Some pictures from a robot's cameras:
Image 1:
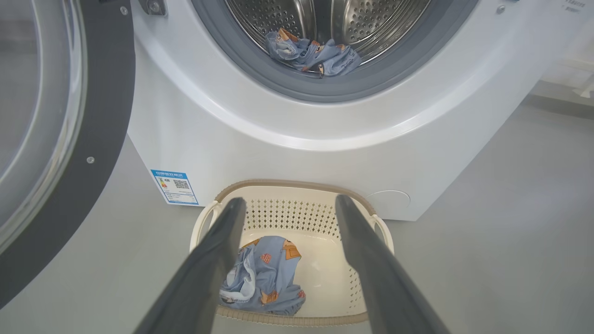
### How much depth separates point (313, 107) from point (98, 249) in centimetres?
9.7

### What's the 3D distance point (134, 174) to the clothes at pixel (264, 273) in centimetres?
42.5

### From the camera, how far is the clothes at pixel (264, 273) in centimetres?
34.2

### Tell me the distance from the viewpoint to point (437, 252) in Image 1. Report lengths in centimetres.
45.6

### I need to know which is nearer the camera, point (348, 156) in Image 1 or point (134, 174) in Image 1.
point (348, 156) in Image 1

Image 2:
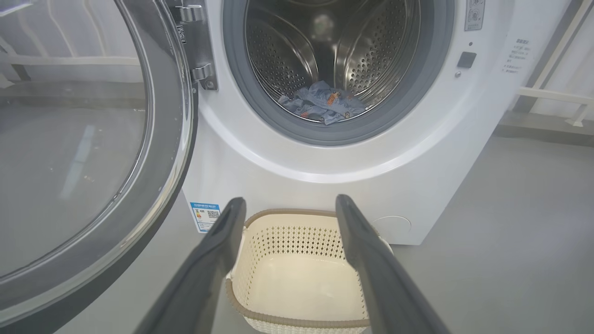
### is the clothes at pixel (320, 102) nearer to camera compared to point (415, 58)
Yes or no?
no

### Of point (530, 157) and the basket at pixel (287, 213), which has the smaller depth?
basket at pixel (287, 213)

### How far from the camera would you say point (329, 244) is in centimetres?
51.7

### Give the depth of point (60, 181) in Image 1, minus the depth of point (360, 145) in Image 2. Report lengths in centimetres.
-21.6

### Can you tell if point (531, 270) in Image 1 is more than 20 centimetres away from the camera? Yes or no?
yes

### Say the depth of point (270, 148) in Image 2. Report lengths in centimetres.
41.0

